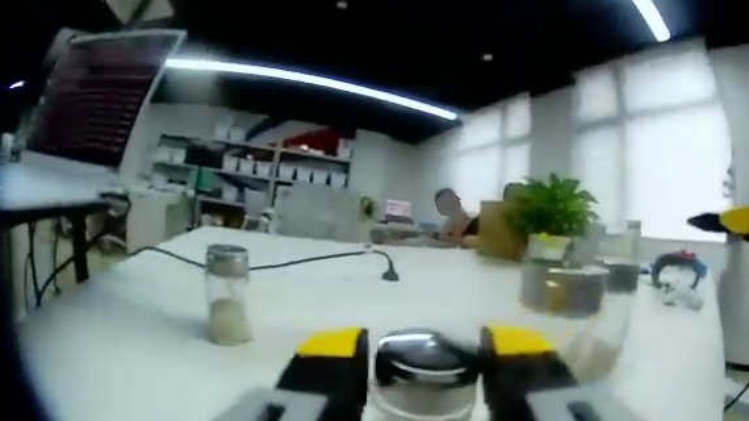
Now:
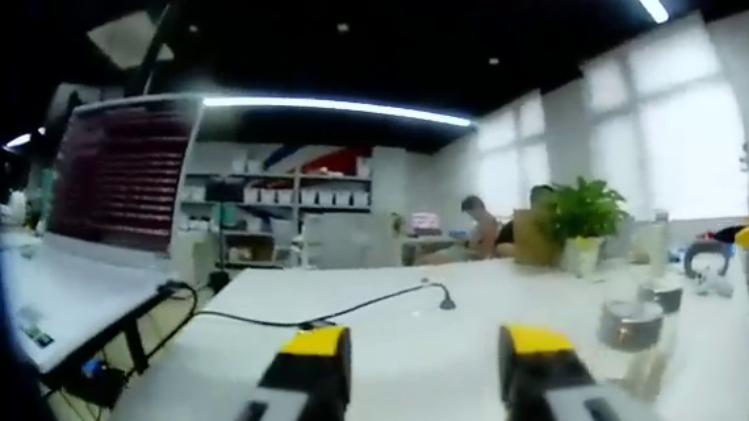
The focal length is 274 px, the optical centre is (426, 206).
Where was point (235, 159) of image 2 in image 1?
[219, 126]
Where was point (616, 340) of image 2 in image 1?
[544, 298]
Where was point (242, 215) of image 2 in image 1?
[219, 182]
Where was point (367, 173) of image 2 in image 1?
[347, 154]
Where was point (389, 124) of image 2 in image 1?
[375, 108]
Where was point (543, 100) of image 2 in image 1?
[531, 103]
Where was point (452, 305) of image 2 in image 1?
[395, 277]
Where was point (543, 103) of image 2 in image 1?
[531, 106]
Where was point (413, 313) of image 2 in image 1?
[353, 279]
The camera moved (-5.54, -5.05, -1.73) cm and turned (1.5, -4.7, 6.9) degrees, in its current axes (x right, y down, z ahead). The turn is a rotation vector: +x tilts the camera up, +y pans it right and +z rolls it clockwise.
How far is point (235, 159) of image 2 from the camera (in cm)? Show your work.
Match in image 1: (219, 126)
Lens distortion: too large to triangulate
Depth ≈ 429.8 cm
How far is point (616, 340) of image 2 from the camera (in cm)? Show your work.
Match in image 1: (544, 298)
Lens distortion: too large to triangulate
Depth ≈ 14.2 cm
